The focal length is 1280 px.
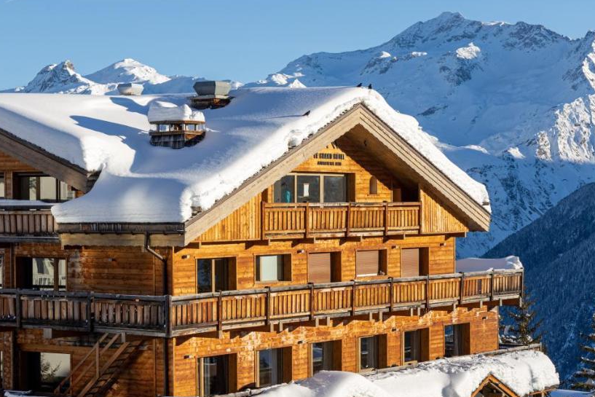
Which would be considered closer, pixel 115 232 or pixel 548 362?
pixel 115 232

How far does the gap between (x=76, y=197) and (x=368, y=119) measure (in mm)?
9432

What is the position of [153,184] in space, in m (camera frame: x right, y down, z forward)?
(-3.85, -0.37, 34.14)

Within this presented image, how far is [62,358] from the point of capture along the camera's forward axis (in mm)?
36472

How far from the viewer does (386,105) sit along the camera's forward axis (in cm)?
4025

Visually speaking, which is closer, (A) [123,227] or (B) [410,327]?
(A) [123,227]

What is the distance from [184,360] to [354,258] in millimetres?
8545

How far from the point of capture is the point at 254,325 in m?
35.7

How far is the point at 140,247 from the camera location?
113ft

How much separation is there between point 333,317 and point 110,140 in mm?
8481

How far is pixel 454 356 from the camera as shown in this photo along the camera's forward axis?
45210 mm

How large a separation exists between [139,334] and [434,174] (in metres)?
13.1

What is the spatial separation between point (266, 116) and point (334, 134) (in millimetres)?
2117

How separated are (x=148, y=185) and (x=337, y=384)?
25.4ft

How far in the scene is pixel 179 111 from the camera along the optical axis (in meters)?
37.0

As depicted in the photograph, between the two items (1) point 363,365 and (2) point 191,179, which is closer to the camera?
(2) point 191,179

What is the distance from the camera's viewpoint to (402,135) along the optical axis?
4055 cm

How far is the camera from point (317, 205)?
3836 centimetres

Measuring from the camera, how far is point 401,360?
4257 centimetres

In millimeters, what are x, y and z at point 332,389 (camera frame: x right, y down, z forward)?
(974, 5313, 35475)

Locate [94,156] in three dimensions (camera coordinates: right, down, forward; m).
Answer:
(-5.58, -1.16, 35.11)
